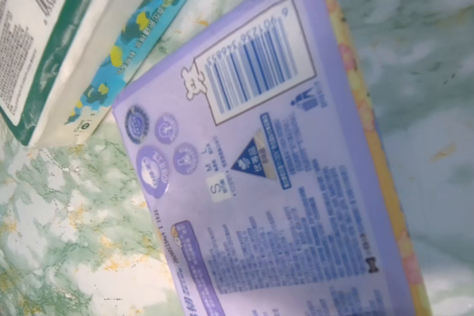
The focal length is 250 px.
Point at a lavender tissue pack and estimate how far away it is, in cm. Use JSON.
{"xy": [277, 206], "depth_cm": 8.9}
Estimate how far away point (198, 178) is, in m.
0.101
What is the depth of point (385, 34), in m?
0.113
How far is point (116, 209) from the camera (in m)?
0.215
